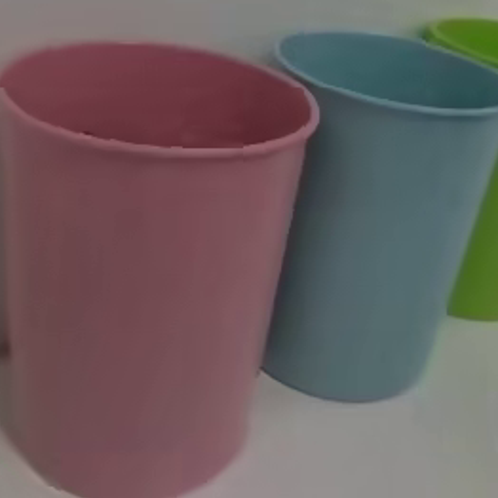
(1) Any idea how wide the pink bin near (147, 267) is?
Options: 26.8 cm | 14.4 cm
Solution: 14.4 cm
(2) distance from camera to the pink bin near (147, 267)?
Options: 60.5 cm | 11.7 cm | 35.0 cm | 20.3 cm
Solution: 35.0 cm
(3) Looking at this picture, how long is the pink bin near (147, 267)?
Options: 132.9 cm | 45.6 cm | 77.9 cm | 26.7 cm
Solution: 26.7 cm
